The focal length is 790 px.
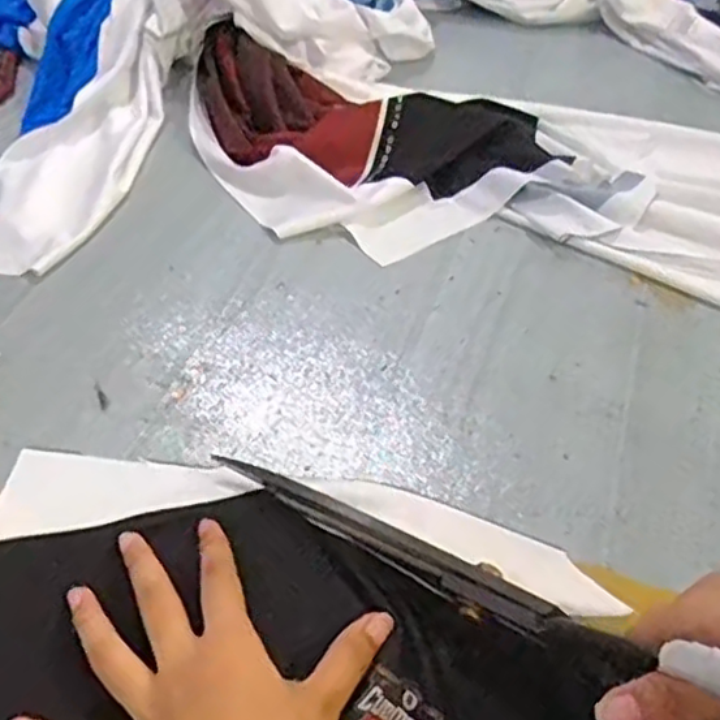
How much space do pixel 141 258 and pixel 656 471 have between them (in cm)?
35.1

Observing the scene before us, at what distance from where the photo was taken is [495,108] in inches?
23.92

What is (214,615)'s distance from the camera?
336mm

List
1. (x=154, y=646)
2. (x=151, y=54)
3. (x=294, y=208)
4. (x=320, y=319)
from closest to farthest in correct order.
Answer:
(x=154, y=646) → (x=320, y=319) → (x=294, y=208) → (x=151, y=54)

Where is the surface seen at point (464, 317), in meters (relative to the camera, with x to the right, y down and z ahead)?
(0.066, -0.027, 0.496)

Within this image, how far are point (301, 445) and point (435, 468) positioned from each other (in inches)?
2.88

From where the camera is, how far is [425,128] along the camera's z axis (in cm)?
59.3

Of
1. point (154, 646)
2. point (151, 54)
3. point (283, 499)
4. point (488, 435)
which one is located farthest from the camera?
point (151, 54)

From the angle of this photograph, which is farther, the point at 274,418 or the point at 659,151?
the point at 659,151

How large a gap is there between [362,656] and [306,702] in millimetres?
41

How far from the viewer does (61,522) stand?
39.4 cm

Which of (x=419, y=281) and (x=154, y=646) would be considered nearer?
(x=154, y=646)

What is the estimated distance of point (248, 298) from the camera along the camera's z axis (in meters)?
0.505

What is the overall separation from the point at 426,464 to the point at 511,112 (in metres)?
0.326

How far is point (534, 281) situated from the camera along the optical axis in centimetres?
51.5

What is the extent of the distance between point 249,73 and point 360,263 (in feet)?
0.735

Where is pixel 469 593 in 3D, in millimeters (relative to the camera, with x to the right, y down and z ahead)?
(47, 100, 341)

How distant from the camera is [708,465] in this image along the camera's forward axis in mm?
419

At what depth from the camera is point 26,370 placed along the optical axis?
0.459m

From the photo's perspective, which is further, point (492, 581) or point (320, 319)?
point (320, 319)

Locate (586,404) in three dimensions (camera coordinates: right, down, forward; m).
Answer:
(0.129, 0.025, 0.447)

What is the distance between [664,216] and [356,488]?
12.21 inches

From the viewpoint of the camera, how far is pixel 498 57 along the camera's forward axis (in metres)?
0.783
